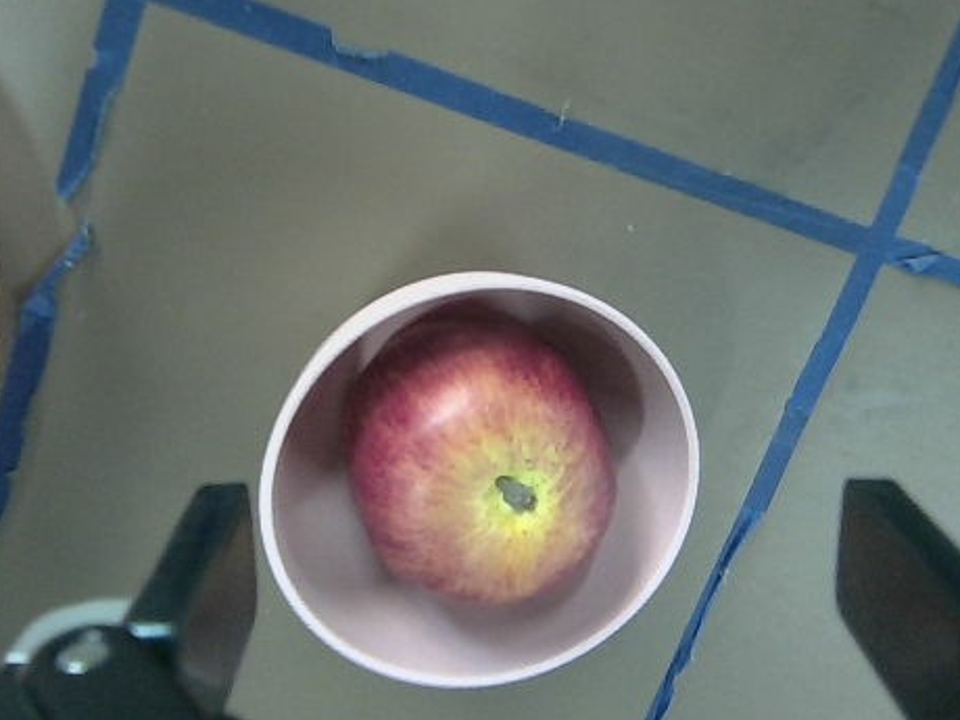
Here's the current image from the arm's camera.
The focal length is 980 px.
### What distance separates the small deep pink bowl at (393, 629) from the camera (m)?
0.274 m.

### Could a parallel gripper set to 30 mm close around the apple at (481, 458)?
No.

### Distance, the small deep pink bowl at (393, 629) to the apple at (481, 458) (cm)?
6.4 cm.

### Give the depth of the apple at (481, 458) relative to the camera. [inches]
9.7 in.

